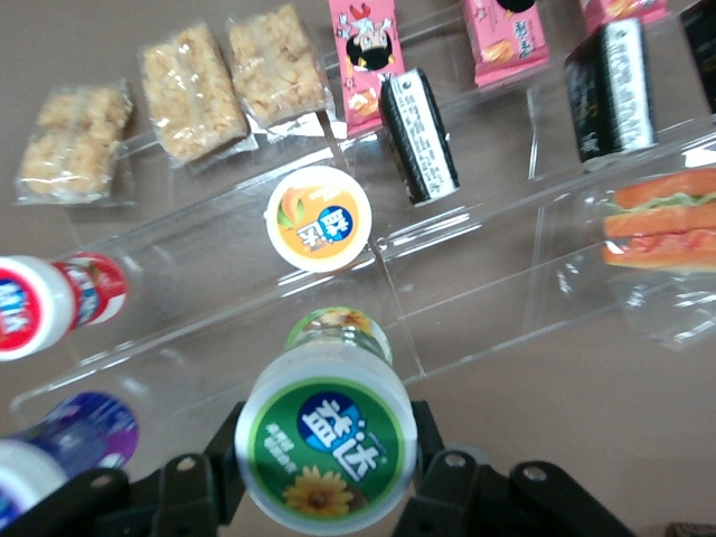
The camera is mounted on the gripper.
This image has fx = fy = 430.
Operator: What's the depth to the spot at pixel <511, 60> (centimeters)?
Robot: 32.5
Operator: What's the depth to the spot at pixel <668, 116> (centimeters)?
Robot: 38.0
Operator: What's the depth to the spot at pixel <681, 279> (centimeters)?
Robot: 22.0
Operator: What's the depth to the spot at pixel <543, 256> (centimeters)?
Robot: 39.6
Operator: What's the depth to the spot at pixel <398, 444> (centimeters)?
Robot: 12.1
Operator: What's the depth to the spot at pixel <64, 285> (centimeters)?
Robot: 23.6
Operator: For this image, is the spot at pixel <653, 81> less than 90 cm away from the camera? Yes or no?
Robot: yes
